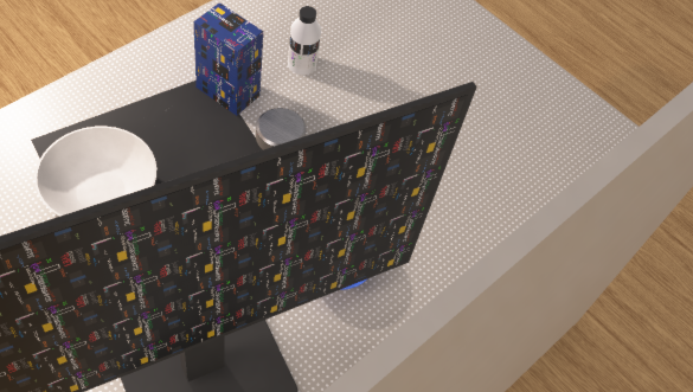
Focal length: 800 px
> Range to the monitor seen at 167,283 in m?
approximately 0.84 metres
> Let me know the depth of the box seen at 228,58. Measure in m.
approximately 1.30 metres
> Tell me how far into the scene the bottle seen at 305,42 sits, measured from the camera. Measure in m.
approximately 1.40 metres
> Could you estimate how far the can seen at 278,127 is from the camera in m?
approximately 1.35 metres
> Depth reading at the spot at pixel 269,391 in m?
approximately 1.13 metres
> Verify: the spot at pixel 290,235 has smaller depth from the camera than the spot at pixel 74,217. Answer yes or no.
no
